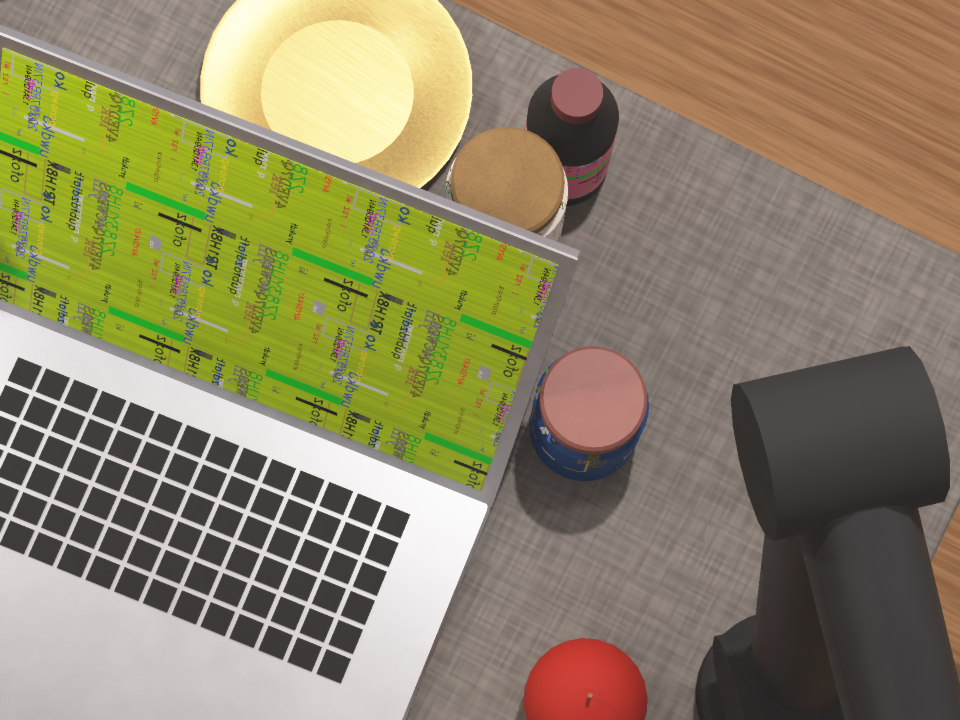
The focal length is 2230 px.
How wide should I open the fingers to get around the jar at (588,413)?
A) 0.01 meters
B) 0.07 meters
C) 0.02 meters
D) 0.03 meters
B)
